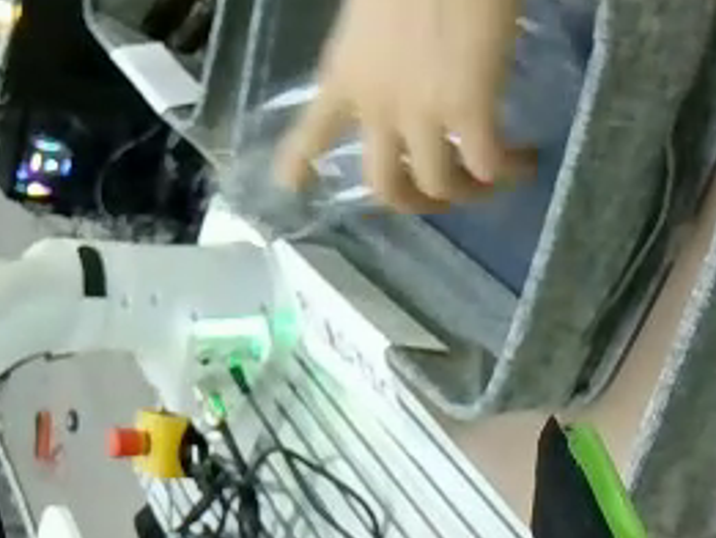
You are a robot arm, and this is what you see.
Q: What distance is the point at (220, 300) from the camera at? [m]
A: 1.003 meters
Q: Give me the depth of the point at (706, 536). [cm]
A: 43.1 centimeters
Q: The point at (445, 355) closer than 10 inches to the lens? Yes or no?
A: no
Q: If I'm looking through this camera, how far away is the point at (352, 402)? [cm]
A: 90.8 centimeters
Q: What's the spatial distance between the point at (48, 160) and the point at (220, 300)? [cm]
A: 174.3 centimeters
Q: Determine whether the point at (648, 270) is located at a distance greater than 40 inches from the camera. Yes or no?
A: no
